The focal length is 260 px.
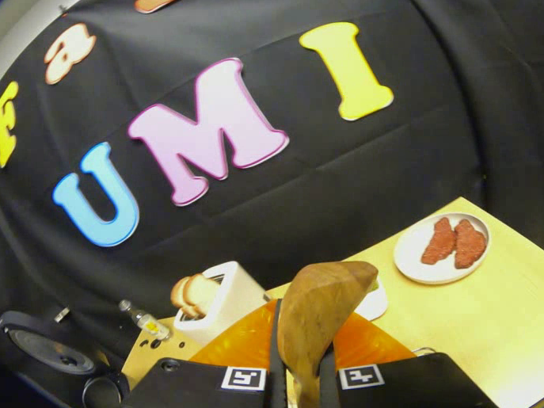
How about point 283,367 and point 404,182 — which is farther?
point 404,182

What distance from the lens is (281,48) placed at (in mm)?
558

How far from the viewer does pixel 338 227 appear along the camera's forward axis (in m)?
0.719

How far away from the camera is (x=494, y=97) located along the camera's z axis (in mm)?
454

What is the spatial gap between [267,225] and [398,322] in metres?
0.458

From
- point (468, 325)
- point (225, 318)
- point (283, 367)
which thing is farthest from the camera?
point (225, 318)

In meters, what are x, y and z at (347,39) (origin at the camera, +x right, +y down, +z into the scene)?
(0.198, -0.520, 0.540)

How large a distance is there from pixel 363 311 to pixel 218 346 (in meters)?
0.411

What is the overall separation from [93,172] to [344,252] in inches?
33.62

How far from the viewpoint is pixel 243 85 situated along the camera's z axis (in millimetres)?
591

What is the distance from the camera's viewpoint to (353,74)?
576 millimetres

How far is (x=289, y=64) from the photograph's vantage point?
573 millimetres

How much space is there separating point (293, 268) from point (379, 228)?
0.989ft

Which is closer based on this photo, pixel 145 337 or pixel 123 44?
pixel 123 44

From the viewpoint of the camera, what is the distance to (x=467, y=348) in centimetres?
22.0

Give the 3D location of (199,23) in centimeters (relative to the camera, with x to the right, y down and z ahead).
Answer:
(-23.4, -58.2, 53.0)

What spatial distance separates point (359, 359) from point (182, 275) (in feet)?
2.609

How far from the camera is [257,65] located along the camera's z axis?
574 millimetres

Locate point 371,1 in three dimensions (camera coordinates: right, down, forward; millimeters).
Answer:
(287, -708, 484)

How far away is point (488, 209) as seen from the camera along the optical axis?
0.685 metres

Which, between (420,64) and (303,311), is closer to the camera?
(303,311)

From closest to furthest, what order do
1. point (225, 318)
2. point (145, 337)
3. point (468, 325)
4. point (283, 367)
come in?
point (283, 367)
point (468, 325)
point (225, 318)
point (145, 337)

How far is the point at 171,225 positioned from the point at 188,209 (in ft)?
0.281
